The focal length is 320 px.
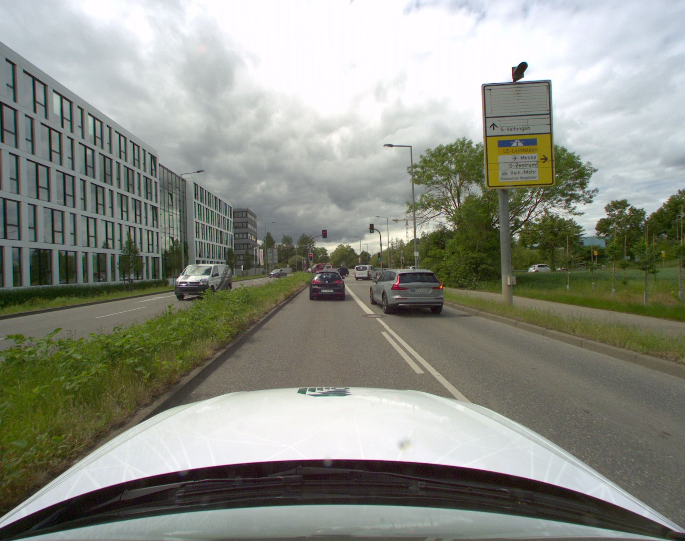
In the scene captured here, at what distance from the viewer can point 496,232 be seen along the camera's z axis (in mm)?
30378

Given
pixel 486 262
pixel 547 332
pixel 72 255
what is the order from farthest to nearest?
pixel 72 255, pixel 486 262, pixel 547 332

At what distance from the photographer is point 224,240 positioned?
7245 cm

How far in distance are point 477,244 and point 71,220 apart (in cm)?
3769

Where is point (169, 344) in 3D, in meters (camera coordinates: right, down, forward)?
(-2.68, 1.13, 4.71)

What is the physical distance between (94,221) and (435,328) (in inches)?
1432

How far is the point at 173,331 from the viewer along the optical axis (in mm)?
4907

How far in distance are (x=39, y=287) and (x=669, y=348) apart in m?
35.1

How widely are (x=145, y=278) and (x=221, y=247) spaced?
3104cm

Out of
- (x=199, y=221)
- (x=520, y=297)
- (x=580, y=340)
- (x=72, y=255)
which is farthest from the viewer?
(x=199, y=221)

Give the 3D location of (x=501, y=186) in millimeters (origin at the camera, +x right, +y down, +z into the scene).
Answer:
(5244, -2762, 11030)

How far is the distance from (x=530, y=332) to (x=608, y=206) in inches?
2134

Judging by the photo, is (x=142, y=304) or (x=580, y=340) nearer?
(x=580, y=340)

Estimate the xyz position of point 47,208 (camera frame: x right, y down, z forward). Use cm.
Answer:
(-2508, -519, 2514)

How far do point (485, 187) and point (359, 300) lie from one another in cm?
706

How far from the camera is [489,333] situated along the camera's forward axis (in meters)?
7.43

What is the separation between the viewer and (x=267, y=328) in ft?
26.3

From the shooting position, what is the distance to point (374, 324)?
8621mm

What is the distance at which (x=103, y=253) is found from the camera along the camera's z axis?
3173cm

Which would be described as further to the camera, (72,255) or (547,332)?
(72,255)

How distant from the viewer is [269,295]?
1340 centimetres

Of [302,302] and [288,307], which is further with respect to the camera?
[302,302]

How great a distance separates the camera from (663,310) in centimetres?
1264
